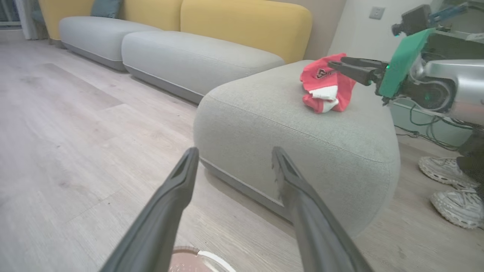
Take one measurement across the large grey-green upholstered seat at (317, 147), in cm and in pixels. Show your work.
Actual size ≈ 55.2 cm
Opposite edges: (204, 97), (397, 183)
Apparent size = √((397 − 204)² + (183 − 97)²) = 211 px
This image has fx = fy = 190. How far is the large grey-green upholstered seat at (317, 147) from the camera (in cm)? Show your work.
Depth = focal length × actual size ÷ apparent size = 190 × 55.2 ÷ 211 = 49.7 cm
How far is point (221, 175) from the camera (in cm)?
65.1
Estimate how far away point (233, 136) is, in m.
0.55
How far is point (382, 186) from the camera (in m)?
0.39
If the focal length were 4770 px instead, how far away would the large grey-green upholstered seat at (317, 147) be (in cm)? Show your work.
Depth = focal length × actual size ÷ apparent size = 4770 × 55.2 ÷ 211 = 1247.9 cm
